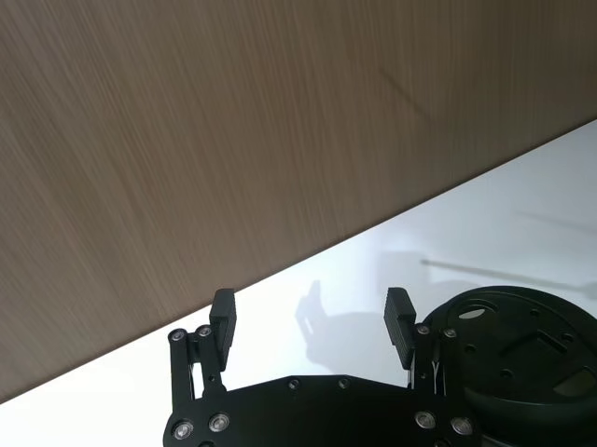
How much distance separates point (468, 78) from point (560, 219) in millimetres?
199

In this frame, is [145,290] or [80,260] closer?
[80,260]

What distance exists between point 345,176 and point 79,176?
0.888 feet

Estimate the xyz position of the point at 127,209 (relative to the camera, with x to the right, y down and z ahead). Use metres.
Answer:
(-0.158, -0.014, 0.339)

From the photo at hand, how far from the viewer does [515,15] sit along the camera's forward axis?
0.445 meters

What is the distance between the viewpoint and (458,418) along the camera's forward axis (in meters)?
0.112

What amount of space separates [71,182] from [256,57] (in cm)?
19.7

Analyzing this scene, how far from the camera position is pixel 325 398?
12.3 centimetres

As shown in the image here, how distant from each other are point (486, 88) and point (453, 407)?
469 mm

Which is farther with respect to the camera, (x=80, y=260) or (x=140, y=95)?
(x=80, y=260)

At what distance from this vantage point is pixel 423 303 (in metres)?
0.337

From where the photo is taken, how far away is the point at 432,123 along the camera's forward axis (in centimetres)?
45.6

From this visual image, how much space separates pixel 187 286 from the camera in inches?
15.56

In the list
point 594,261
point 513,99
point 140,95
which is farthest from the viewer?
point 513,99

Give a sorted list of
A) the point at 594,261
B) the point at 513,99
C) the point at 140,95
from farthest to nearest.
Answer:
the point at 513,99 > the point at 594,261 > the point at 140,95

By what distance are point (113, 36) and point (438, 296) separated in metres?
0.354

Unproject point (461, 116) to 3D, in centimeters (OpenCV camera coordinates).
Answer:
(21.1, -14.0, 47.1)

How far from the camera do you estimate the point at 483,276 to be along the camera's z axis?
0.350m

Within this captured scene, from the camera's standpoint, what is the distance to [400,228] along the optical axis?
453 mm

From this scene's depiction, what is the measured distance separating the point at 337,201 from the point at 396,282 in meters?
0.123

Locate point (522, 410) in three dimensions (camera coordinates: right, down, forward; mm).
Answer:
(93, 76, 150)

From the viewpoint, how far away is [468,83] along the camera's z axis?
0.455 meters
